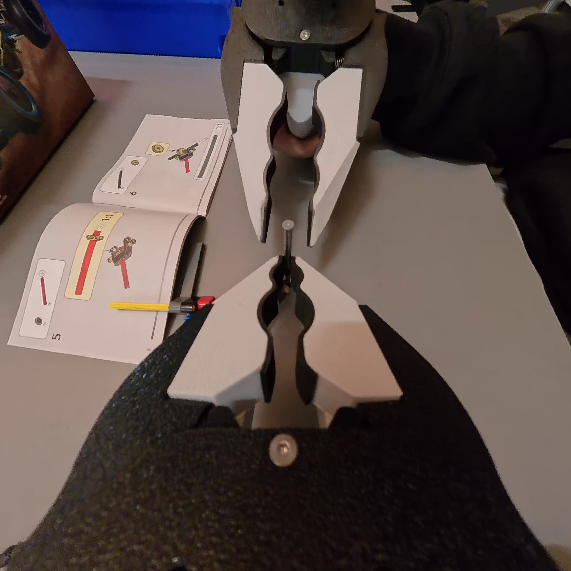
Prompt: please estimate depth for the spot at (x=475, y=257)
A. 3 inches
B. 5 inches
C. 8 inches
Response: C.

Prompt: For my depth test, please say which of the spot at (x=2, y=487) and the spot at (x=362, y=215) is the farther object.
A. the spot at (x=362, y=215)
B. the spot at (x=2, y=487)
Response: A.

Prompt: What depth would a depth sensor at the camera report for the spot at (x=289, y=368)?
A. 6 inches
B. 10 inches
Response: A.

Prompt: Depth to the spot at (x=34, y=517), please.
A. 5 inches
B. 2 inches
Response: A.

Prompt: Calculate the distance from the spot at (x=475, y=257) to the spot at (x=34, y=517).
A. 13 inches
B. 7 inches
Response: A.

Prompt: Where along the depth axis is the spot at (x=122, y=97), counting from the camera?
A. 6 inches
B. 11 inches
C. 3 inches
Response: B.

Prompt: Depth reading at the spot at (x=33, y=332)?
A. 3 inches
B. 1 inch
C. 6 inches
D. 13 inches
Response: C.

